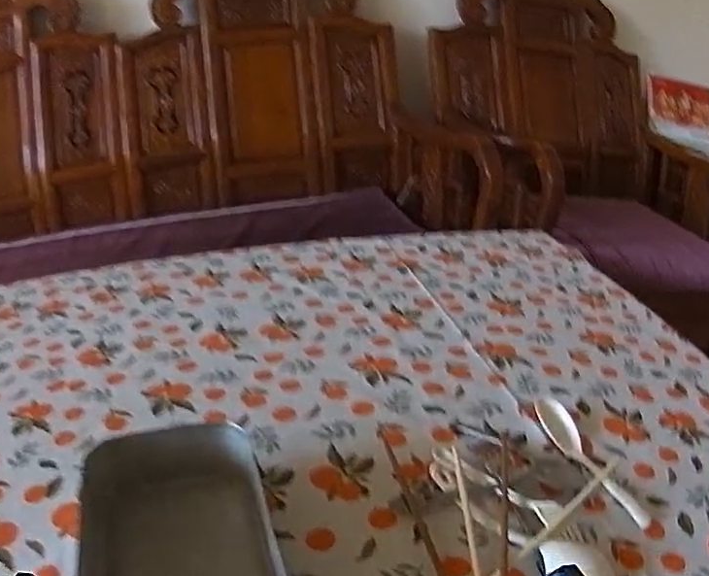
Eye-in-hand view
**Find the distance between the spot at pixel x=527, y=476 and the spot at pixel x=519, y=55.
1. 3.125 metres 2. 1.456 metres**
2

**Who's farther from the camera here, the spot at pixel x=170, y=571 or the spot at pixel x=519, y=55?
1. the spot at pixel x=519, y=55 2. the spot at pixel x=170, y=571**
1

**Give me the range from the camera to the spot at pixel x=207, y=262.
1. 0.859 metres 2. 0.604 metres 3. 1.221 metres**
1

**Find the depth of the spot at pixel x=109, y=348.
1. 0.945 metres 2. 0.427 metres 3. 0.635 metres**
3

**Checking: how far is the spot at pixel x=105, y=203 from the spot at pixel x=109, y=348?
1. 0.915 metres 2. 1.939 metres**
1

